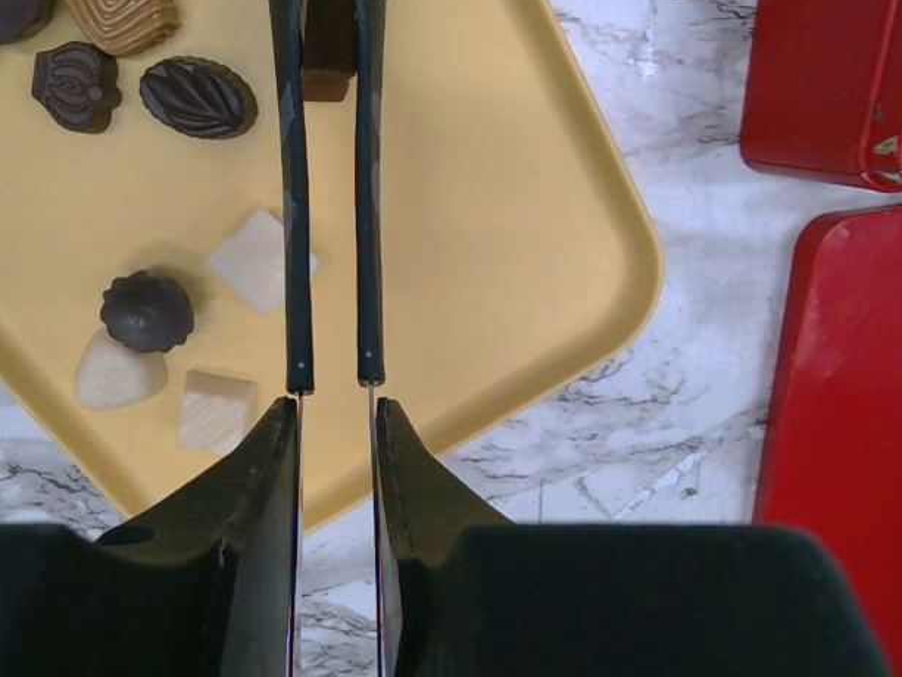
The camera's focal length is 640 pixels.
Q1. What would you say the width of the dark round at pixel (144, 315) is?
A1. Somewhere near 0.029 m.

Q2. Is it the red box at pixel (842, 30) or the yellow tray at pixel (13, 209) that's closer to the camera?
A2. That's the red box.

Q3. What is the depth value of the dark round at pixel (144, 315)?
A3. About 0.207 m from the camera.

